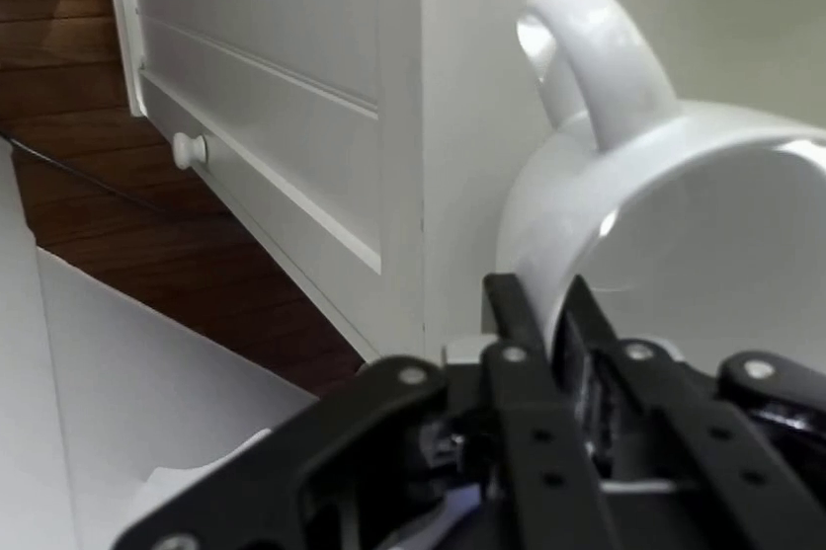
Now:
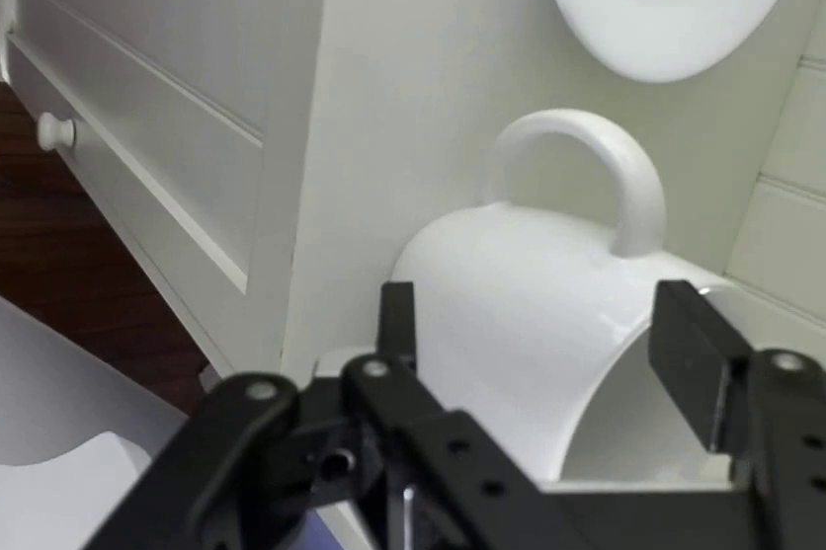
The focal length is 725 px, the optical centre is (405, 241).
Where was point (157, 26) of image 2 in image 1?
[265, 23]
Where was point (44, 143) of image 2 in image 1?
[181, 162]
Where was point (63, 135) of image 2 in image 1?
[196, 152]
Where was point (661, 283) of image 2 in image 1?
moved
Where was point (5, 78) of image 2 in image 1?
[143, 111]
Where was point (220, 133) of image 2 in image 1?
[338, 115]
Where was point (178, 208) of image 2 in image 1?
[308, 201]
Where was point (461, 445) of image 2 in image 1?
on the gripper
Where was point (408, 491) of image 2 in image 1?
on the gripper
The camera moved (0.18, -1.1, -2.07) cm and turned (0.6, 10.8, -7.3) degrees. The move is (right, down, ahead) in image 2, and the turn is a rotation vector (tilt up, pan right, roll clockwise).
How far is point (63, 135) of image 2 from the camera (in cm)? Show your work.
In image 1: (196, 152)
Lens distortion: small
Without the rotation = (196, 152) rotated by (-0.6, -10.8, 7.3) degrees = (52, 116)
Shift in y = 116 - 135 = -19 px
Pixels from centre = 116 - 241 = -125 px
Depth = (focal length * move down - pixels from centre * move ahead) / shift = (725 * (-1.1) - (-125) * (-2.07)) / (-19) = (-797.5 - 258.75) / (-19) = -1056.25 / (-19) = 55.6 cm
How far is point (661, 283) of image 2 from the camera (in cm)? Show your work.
In image 1: it moved, so can't triangulate
Depth: about 16.3 cm
